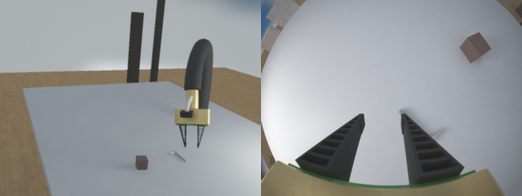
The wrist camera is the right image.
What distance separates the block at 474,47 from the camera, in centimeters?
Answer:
about 14.0 cm
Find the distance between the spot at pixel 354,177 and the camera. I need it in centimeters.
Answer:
about 20.3 cm
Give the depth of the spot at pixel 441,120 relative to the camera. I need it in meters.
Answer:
about 0.182 m
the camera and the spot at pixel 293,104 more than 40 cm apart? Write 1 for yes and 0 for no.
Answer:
0
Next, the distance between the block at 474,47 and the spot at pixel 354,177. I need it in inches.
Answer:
about 14.2 in
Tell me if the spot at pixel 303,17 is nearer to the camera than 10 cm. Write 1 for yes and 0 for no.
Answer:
0
